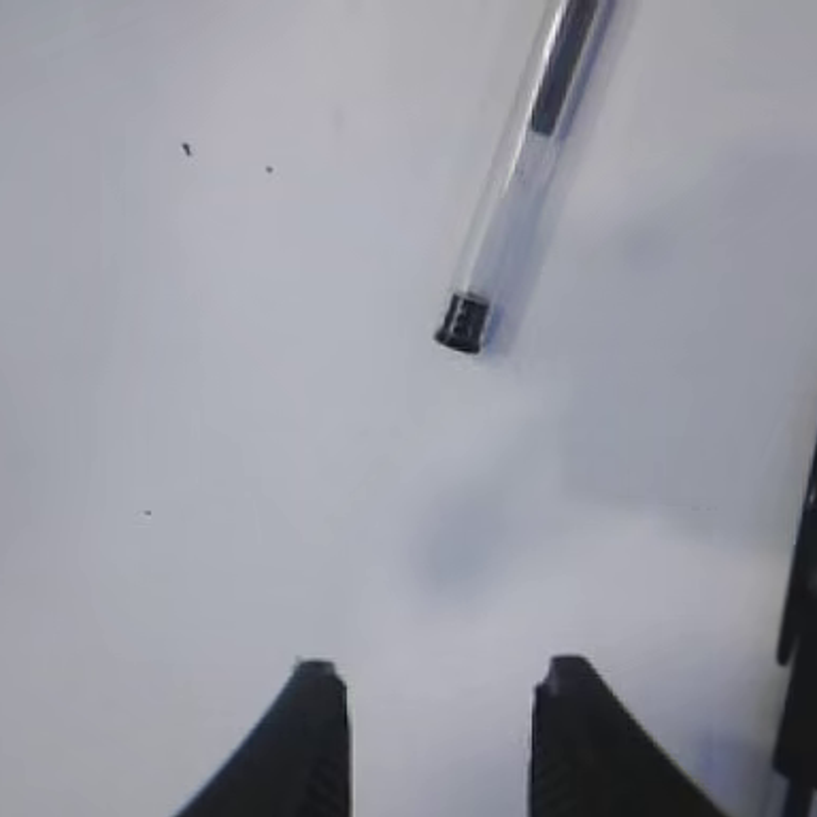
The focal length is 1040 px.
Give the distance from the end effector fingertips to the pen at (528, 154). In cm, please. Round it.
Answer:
About 9 centimeters.
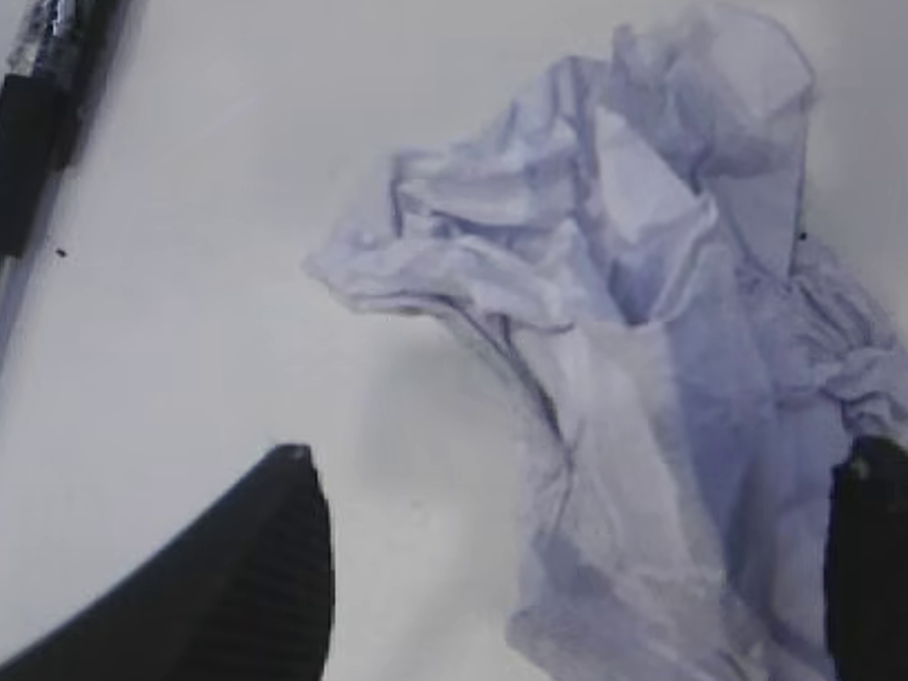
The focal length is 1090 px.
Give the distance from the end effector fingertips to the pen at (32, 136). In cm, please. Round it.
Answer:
About 12 centimeters.
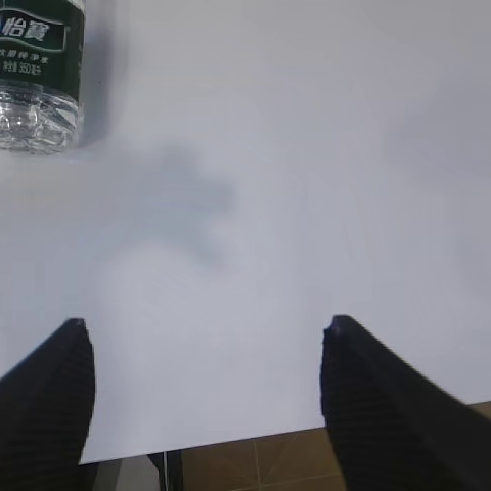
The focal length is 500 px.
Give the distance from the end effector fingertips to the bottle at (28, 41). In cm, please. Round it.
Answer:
About 22 centimeters.
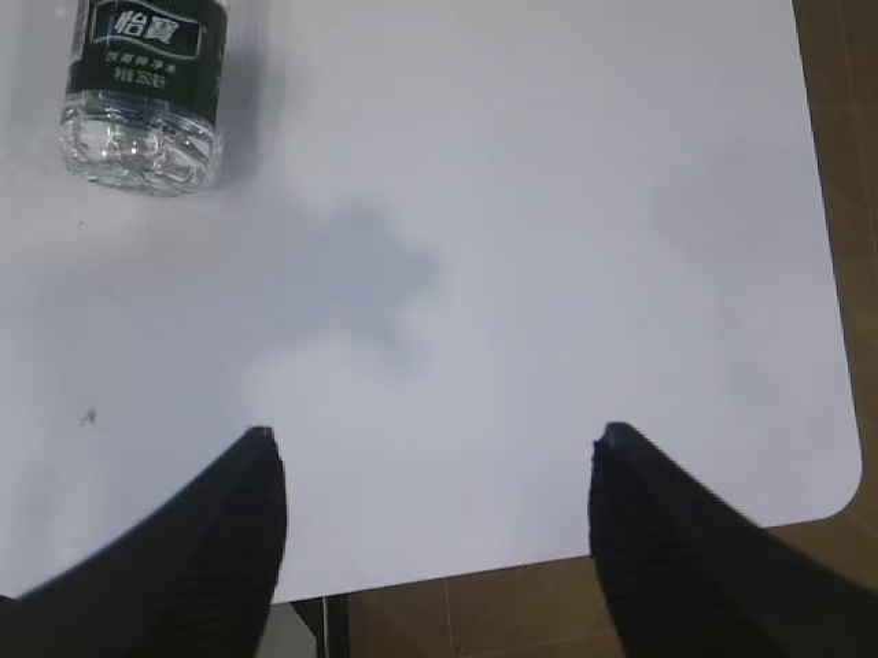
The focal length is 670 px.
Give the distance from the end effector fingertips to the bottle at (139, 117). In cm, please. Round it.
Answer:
About 23 centimeters.
